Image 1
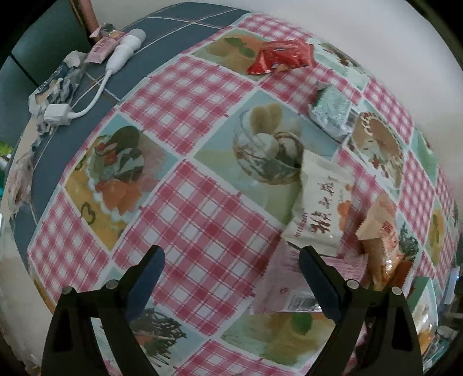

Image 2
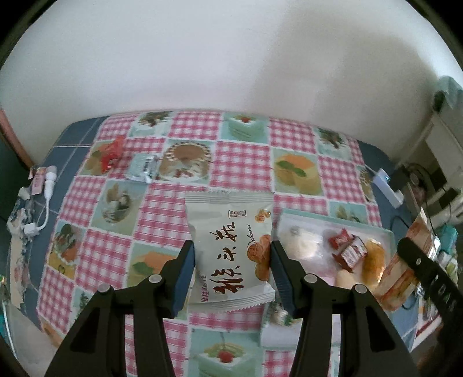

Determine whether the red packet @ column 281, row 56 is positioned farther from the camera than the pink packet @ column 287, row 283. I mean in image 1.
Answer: yes
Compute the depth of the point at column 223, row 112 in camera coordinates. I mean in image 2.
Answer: ~42.4 cm
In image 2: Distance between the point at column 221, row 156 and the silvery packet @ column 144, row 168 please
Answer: ~16.2 cm
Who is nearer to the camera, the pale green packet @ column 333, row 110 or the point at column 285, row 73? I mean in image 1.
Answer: the pale green packet @ column 333, row 110
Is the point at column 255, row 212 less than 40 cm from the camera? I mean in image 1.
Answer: yes
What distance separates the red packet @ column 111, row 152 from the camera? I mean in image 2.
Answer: ~31.3 cm
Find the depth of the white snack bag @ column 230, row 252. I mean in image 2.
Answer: ~11.0 cm
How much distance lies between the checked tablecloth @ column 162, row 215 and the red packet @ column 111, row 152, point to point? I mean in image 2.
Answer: ~18.7 cm
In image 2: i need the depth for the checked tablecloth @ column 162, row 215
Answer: ~30.1 cm
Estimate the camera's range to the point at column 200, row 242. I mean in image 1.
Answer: ~14.4 cm
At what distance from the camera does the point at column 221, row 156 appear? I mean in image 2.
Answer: ~36.9 cm
